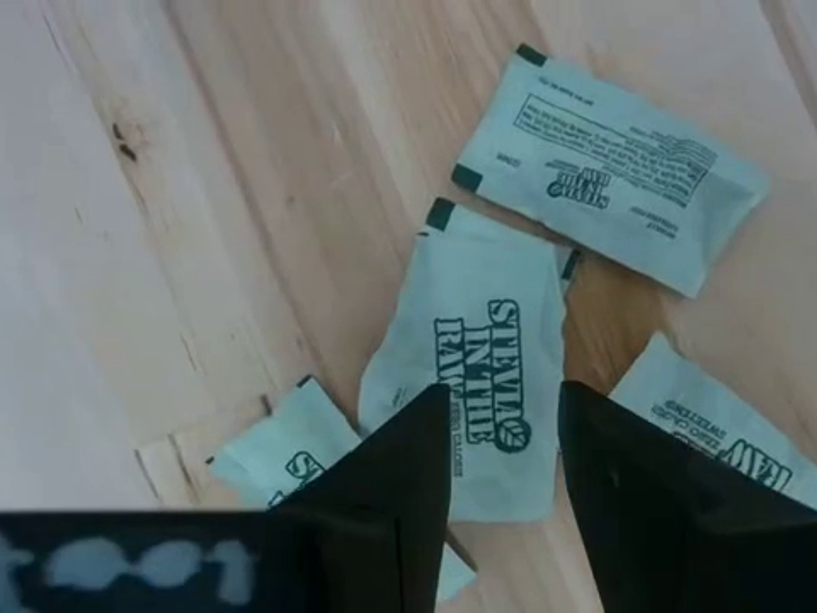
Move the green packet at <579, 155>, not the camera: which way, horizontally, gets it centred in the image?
left
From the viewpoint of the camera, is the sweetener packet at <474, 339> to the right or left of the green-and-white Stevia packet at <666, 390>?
left
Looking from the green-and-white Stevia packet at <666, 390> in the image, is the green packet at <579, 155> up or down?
up
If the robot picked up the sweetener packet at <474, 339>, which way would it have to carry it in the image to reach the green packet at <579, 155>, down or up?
up
